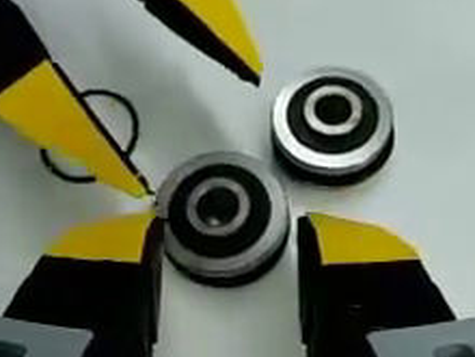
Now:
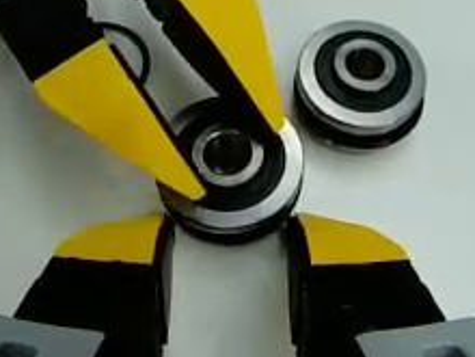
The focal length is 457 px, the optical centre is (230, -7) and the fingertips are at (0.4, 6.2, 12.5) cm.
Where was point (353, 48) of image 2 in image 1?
[321, 96]
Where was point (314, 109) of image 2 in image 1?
[290, 157]
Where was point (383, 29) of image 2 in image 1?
[348, 72]
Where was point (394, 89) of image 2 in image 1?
[362, 130]
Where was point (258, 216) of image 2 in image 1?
[252, 257]
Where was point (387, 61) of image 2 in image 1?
[354, 104]
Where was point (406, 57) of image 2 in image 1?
[372, 97]
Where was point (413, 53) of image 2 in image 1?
[378, 91]
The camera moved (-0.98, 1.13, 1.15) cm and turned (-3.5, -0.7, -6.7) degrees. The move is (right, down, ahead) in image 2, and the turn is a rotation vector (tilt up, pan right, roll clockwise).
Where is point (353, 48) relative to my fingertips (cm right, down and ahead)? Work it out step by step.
Match in image 1: (321, 96)
Lens distortion: small
Corrected for the turn = (321, 96) rotated by (3.5, 0.7, 6.7) degrees = (315, 77)
Shift in x = 315 − 353 = -38 px
Pixels from centre = 315 − 230 = 85 px
Depth = (focal length × move right − pixels from centre × move ahead) / shift = (457 × (-0.98) − 85 × 1.15) / (-38) = (-447.86 − 97.75) / (-38) = -545.61 / (-38) = 14.4 cm
Right of the camera = (x − centre x) × depth / focal length = (353 − 230) × 14.4 / 457 = 3.9 cm
Down from the camera = (y − centre y) × depth / focal length = (48 − (-7)) × 14.4 / 457 = 1.7 cm
Offset = (right, down, depth) − fingertips = (3.9, 1.7, 14.4) − (0.4, 6.2, 12.5) = (3.5, -4.5, 1.9) cm
Between the fingers? no
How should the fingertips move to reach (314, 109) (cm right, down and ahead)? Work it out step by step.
Match in image 1: (290, 157)
Lens distortion: small
Corrected for the turn = (290, 157) rotated by (3.5, 0.7, 6.7) degrees = (277, 132)
Shift in x = 277 − 314 = -37 px
Pixels from centre = 277 − 230 = 47 px
Depth = (focal length × move right − pixels from centre × move ahead) / shift = (457 × (-0.98) − 47 × 1.15) / (-37) = (-447.86 − 54.05) / (-37) = -501.91 / (-37) = 13.6 cm
Right of the camera ≈ 2.6 cm
Down from the camera ≈ 3.6 cm
Offset = (right, down, depth) − fingertips = (2.6, 3.6, 13.6) − (0.4, 6.2, 12.5) = (2.2, -2.6, 1.1) cm
Between the fingers? no
